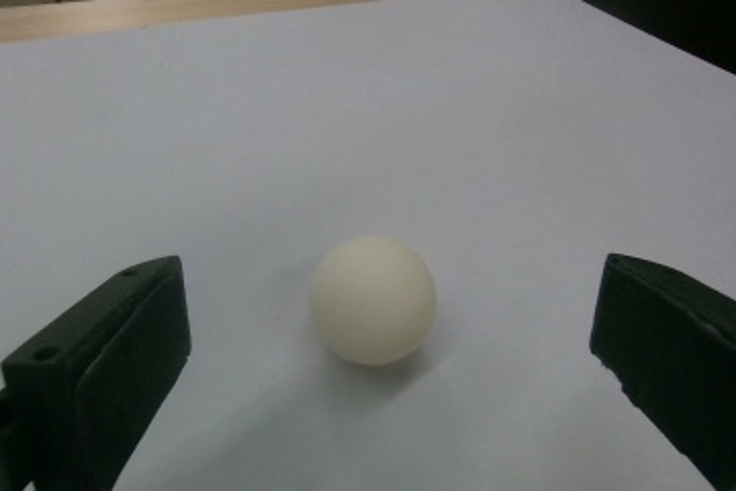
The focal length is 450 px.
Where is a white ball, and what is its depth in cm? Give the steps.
Pixel: (371, 285)
Edges: (372, 238), (372, 365)
Size in pixels = 365 - 238 = 127 px
Physical size: about 3.8 cm
Depth = focal length * physical size / size in pixels = 450 * 3.8 / 127 = 13.5 cm
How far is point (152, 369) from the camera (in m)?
0.07
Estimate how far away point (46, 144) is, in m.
0.20
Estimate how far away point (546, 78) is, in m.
0.31
